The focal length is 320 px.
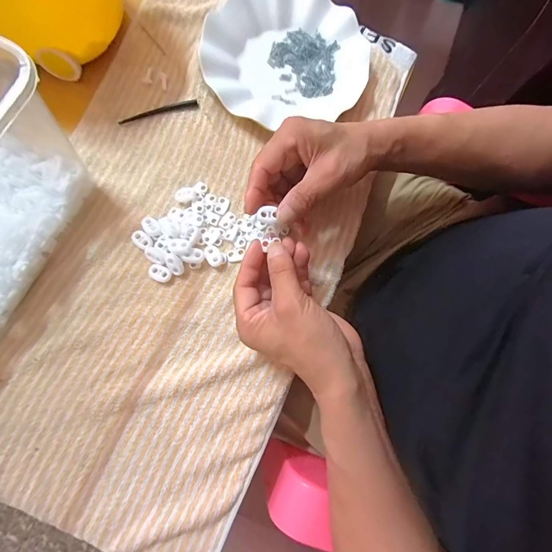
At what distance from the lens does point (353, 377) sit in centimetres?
23.7

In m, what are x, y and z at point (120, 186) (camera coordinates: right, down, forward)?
(-0.162, -0.094, 0.332)

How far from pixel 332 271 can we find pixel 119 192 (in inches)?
9.27

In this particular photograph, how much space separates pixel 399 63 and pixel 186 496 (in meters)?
0.518

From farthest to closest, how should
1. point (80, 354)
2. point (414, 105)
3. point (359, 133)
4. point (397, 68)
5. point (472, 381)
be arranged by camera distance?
1. point (414, 105)
2. point (397, 68)
3. point (80, 354)
4. point (359, 133)
5. point (472, 381)

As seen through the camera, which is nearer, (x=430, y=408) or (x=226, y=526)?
(x=430, y=408)

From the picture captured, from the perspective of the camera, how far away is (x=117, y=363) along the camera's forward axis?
0.977 feet

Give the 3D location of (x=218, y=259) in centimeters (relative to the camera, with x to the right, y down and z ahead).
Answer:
(-5.7, -1.6, 31.7)

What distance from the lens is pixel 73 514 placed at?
27.3 cm

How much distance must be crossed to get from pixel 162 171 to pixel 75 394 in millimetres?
232

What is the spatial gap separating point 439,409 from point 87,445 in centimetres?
30.1

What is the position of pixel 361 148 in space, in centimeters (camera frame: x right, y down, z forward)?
(7.1, -10.7, 26.6)

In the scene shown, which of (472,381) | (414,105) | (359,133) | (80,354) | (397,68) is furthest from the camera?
(414,105)

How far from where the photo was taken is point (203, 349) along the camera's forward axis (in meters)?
0.306

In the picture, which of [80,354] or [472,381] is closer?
[472,381]

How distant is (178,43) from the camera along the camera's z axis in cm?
36.5

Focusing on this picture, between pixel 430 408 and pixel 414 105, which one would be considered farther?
pixel 414 105

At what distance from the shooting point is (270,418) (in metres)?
0.299

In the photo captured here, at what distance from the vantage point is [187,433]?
0.956 ft

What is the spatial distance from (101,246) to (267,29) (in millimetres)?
313

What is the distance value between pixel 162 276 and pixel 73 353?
0.108m

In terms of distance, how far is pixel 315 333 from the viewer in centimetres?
23.5

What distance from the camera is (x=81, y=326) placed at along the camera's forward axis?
0.991 feet
